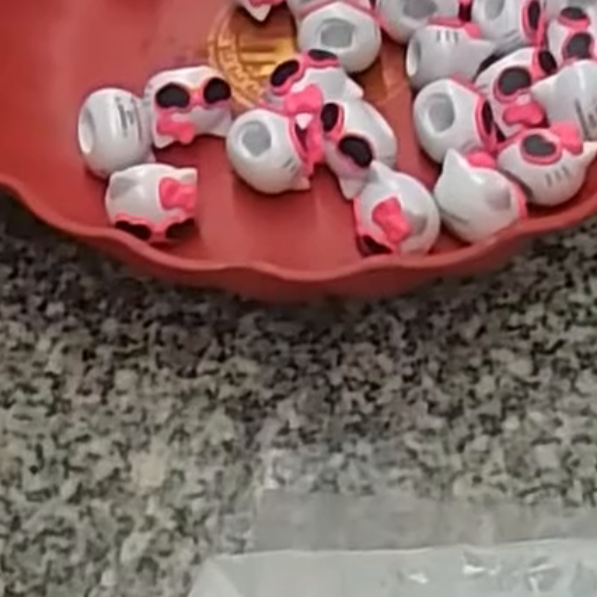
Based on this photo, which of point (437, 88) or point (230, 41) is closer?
point (437, 88)

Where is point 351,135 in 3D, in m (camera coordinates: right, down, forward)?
(0.015, -0.046, 0.307)

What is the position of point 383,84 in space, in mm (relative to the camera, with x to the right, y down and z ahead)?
(27, -68, 348)

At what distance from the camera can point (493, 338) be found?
0.295 meters

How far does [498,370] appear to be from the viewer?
0.290 m

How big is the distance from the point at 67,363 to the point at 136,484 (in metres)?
0.042

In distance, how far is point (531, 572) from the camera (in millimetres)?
254

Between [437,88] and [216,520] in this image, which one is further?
[437,88]

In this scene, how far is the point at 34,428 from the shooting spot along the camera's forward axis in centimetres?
28.6

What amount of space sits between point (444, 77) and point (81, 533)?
164mm

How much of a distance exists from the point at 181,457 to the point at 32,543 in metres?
0.043

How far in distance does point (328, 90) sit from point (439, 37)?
3.7 cm

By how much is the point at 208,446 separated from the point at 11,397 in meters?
0.056

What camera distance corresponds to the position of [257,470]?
277 millimetres

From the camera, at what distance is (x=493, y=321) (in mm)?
298

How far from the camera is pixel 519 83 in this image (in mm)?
318

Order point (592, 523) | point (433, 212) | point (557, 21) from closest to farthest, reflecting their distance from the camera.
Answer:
point (592, 523) < point (433, 212) < point (557, 21)

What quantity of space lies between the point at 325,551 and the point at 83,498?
2.50 inches

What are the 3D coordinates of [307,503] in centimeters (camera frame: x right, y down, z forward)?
(0.2, 5.1, 27.0)

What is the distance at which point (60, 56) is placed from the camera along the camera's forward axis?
366 millimetres

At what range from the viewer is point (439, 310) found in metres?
0.301

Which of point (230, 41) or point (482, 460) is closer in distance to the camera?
point (482, 460)

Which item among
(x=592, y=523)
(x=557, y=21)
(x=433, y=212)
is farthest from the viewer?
(x=557, y=21)
